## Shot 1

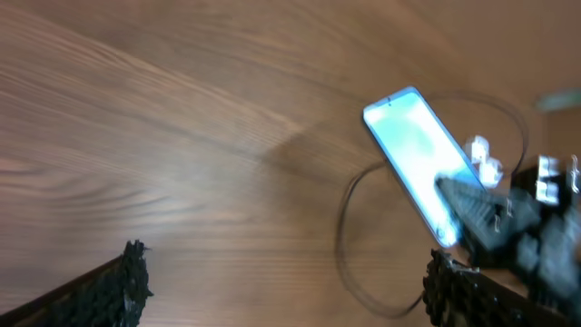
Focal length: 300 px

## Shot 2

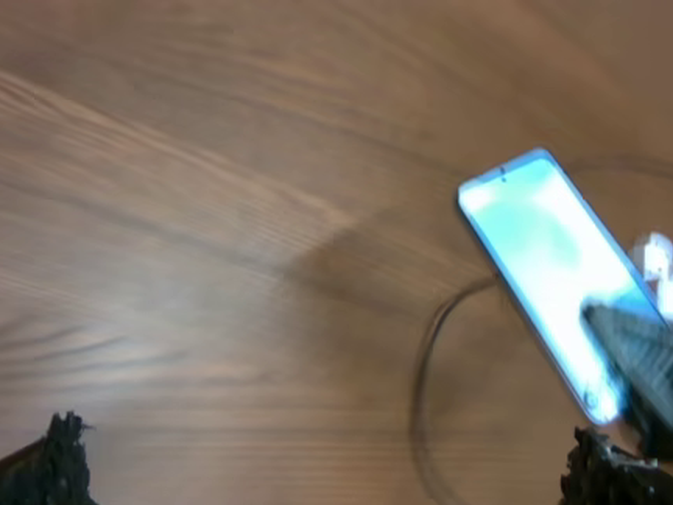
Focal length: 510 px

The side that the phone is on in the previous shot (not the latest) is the right.
